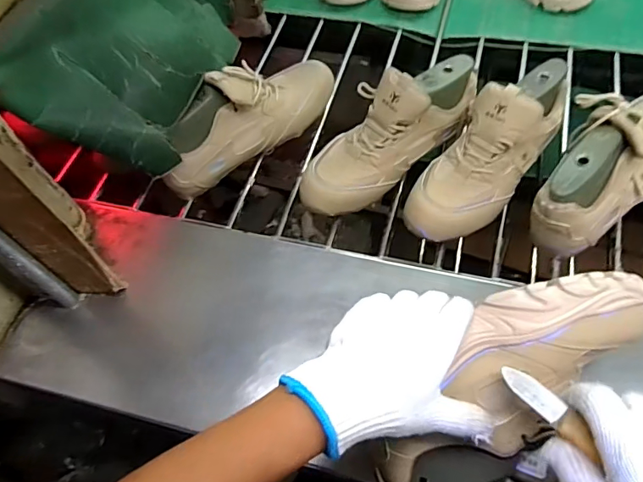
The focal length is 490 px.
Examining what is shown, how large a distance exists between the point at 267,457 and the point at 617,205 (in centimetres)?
47.8

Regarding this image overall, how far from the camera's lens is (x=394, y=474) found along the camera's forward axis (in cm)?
41.3

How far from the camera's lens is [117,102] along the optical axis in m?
0.592

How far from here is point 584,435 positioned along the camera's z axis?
34.7 centimetres

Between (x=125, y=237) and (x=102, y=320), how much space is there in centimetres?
11.0

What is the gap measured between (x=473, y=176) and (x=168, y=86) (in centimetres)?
40.8

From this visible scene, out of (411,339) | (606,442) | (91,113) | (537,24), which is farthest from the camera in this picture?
(537,24)

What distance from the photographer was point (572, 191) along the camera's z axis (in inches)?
20.36

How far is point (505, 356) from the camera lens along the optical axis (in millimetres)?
414

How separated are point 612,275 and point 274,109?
454 mm

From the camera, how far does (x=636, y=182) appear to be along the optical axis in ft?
1.827

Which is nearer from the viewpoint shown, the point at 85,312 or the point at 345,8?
the point at 85,312

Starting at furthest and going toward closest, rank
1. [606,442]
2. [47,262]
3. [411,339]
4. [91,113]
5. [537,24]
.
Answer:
[537,24] → [91,113] → [47,262] → [411,339] → [606,442]

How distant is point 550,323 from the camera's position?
16.11 inches

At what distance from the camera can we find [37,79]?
527 millimetres

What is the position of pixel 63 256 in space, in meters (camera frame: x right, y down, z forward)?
(-0.265, 0.016, 0.510)

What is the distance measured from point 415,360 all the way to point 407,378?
0.056 feet

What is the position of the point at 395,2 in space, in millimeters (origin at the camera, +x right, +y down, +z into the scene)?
(130, -416, 852)

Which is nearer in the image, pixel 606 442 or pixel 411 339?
pixel 606 442

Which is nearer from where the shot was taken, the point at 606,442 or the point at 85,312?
the point at 606,442

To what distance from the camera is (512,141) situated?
56.4 cm

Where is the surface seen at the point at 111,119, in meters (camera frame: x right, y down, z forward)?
(-0.245, -0.143, 0.578)

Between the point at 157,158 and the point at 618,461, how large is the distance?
55.6 cm
